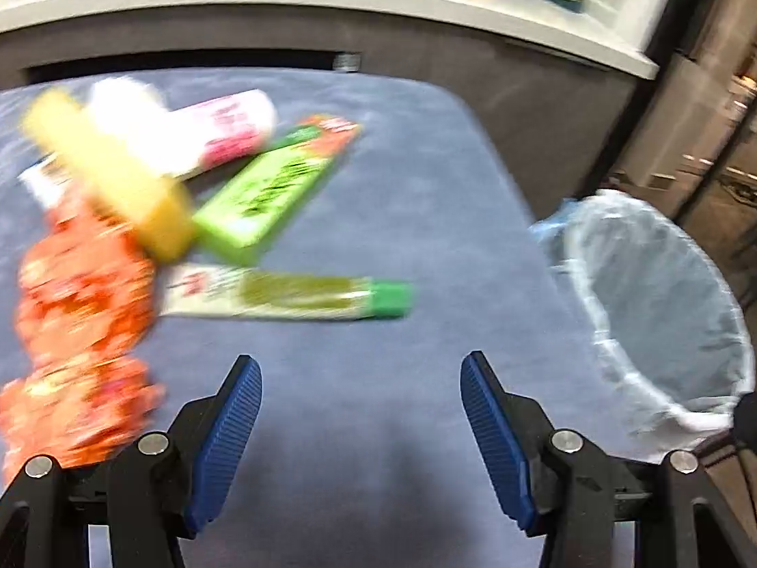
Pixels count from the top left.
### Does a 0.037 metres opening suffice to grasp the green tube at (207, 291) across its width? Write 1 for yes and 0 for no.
1

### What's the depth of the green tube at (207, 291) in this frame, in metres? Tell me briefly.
The range from the camera to the green tube at (207, 291) is 0.230 metres.

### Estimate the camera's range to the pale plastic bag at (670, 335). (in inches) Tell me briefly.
The pale plastic bag at (670, 335) sits 15.2 inches from the camera.

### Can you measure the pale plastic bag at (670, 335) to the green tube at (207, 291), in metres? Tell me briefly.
The pale plastic bag at (670, 335) and the green tube at (207, 291) are 0.484 metres apart.

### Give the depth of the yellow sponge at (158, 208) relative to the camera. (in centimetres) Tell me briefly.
The camera is separated from the yellow sponge at (158, 208) by 19.0 centimetres.

